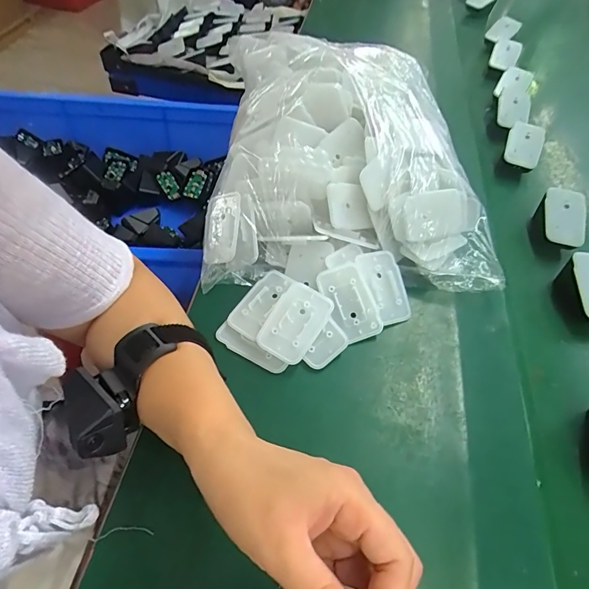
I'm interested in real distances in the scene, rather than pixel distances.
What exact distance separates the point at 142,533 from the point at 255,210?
0.888ft

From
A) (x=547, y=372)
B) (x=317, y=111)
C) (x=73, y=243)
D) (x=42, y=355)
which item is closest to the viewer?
(x=42, y=355)

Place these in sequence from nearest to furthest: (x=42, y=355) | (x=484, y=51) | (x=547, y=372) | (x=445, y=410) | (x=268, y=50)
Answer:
1. (x=42, y=355)
2. (x=445, y=410)
3. (x=547, y=372)
4. (x=268, y=50)
5. (x=484, y=51)

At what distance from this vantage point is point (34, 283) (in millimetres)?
239

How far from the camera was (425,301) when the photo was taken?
394mm

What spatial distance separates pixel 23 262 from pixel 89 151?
0.62 metres

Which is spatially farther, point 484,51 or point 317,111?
point 484,51

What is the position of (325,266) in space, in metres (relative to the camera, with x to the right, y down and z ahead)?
(0.029, -0.026, 0.370)

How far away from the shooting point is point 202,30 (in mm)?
963

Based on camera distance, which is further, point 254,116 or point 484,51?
point 484,51

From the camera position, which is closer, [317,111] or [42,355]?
[42,355]

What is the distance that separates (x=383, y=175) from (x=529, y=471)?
0.27 m

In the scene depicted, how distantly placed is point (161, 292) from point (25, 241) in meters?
0.11

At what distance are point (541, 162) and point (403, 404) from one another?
1.175ft

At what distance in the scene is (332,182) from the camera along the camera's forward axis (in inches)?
14.87

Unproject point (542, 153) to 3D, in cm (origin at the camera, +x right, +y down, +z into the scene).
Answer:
(29.2, -16.6, 47.3)

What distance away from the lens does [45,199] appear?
0.25 meters

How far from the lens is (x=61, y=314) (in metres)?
0.28

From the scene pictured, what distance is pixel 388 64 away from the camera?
0.43m

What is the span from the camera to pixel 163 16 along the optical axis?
966 mm

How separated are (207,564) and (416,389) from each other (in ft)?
0.65

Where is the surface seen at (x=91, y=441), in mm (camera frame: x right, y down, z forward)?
(-121, 87, 239)

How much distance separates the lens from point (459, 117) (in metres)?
0.75
